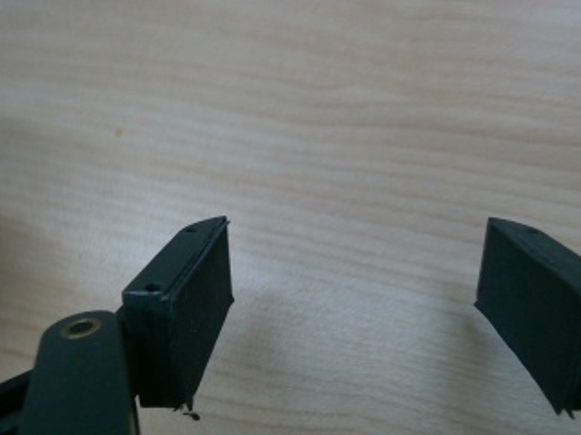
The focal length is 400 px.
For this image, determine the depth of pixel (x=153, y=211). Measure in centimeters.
14.4 cm
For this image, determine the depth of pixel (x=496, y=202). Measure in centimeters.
13.1 cm
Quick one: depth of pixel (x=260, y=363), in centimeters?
11.9 cm
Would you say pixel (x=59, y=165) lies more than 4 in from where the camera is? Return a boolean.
true
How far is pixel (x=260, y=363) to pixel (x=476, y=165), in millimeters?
101 mm
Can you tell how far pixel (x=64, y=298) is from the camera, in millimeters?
136 mm
